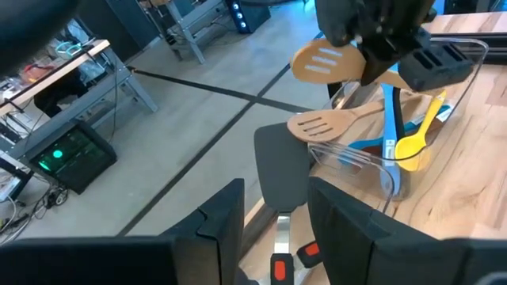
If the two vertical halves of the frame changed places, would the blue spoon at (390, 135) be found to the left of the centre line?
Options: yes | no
yes
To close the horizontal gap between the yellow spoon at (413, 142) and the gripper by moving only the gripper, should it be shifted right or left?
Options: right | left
right
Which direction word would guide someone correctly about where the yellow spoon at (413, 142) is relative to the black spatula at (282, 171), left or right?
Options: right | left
right
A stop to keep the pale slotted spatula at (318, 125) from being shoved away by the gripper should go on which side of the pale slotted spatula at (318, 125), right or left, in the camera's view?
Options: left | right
right
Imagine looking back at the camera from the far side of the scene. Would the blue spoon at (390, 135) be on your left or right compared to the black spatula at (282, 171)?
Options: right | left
left
